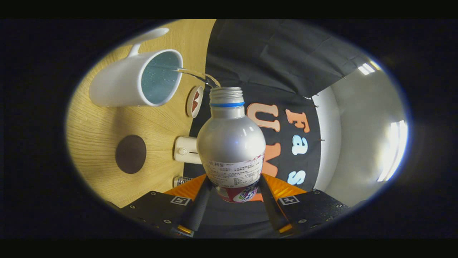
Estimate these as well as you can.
How wide is the silver bottle, so I know how far to open the claw?
Options: 6.1 cm | 9.4 cm | 3.9 cm | 14.5 cm
6.1 cm
Ranking the silver bottle and the dark brown round coaster by distance from the camera, which comes out farther?
Options: the silver bottle | the dark brown round coaster
the dark brown round coaster
